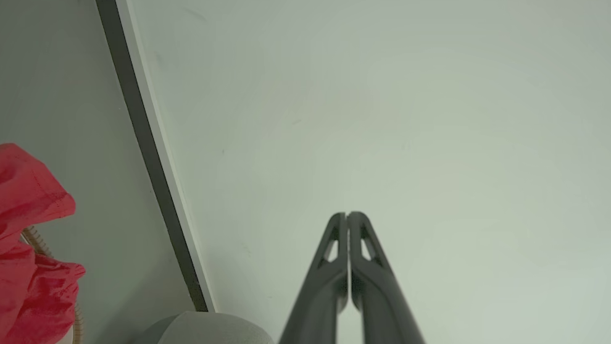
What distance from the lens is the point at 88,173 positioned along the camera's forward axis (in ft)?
2.029

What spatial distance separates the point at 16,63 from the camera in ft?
1.609

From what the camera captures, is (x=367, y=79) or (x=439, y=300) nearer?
(x=367, y=79)

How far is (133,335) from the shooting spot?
0.707 m

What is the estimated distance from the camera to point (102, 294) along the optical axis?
63.5cm

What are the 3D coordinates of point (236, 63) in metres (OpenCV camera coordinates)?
(-0.138, -0.219, 0.650)

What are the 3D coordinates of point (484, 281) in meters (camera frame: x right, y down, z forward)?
(0.517, 0.316, 0.790)

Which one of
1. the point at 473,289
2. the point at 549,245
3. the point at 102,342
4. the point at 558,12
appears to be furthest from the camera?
the point at 473,289

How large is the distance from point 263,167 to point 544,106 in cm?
63.9

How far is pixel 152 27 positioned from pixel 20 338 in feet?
1.843

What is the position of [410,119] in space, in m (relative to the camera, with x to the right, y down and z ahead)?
(0.229, -0.115, 0.646)

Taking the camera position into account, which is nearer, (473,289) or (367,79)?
(367,79)

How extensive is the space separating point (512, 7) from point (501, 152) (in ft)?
0.959

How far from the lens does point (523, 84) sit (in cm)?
58.5

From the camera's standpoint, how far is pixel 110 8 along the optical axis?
635mm

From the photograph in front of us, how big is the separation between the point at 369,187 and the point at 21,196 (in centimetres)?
59.6

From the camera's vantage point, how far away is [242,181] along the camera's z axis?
2.499 feet

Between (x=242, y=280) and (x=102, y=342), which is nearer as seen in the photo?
(x=102, y=342)

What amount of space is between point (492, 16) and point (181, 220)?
2.763 ft

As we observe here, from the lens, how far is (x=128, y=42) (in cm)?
65.4

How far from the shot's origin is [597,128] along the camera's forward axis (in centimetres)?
59.3

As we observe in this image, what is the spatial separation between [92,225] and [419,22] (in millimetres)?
745

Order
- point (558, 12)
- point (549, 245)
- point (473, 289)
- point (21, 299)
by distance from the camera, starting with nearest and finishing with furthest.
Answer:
point (21, 299)
point (558, 12)
point (549, 245)
point (473, 289)
